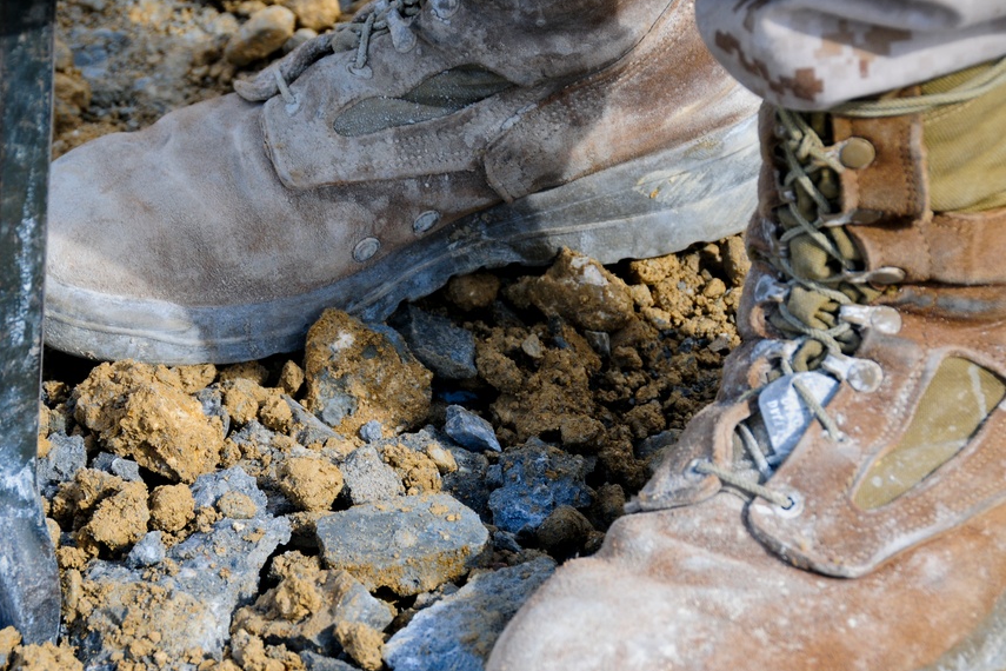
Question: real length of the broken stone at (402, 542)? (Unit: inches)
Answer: 2.3 inches

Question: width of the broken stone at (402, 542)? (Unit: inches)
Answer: 1.3 inches

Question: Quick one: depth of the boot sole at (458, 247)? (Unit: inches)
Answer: 31.9 inches

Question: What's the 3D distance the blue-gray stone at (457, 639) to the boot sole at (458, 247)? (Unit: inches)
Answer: 9.3 inches

